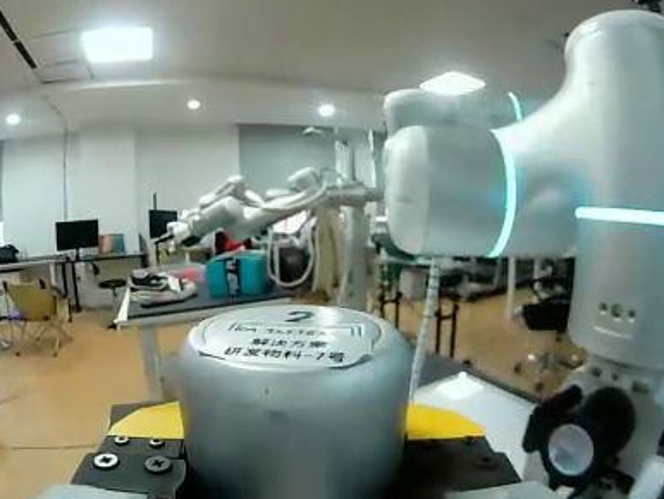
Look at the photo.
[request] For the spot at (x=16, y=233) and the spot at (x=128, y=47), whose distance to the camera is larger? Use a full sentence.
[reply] Out of the spot at (x=16, y=233) and the spot at (x=128, y=47), the one further from the camera is the spot at (x=16, y=233).
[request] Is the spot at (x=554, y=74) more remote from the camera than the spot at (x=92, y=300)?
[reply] nope
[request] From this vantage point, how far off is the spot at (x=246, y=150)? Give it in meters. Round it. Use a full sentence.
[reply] The camera is separated from the spot at (x=246, y=150) by 5.0 m.
